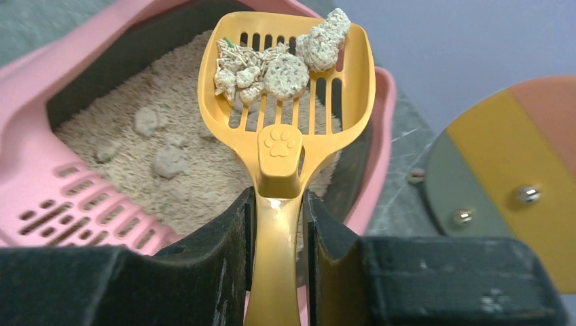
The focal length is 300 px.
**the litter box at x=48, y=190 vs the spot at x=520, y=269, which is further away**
The litter box at x=48, y=190, I'd say.

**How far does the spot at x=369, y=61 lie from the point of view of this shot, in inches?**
It's roughly 7.1 in from the lens.

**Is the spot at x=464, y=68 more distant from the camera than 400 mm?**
Yep

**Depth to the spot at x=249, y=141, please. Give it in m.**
The spot at x=249, y=141 sits about 0.149 m away.

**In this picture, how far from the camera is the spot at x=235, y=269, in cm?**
The spot at x=235, y=269 sits about 9.4 cm away.

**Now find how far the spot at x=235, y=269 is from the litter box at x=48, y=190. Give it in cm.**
The distance is about 13.4 cm.

